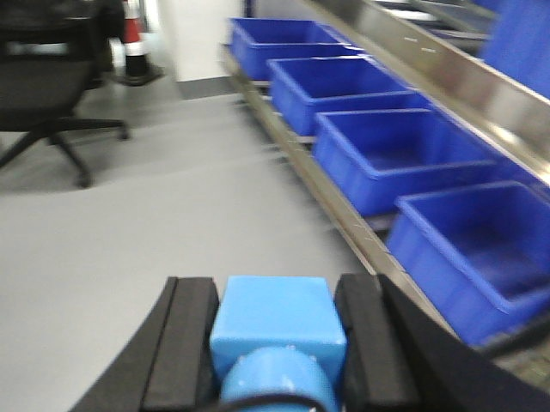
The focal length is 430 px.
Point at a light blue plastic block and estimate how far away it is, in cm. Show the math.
Location: (266, 311)
Opposite edges: (213, 327), (343, 331)
Span in the image = √((343 − 213)² + (331 − 327)²) = 130 px
Real span ≈ 3.1 cm
Distance = focal length × real span / span in the image = 430 × 3.1 / 130 = 10.3 cm
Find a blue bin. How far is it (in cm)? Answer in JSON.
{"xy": [470, 244], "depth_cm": 122.4}
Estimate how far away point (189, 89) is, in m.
2.37
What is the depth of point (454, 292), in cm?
96.9
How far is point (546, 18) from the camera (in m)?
0.67
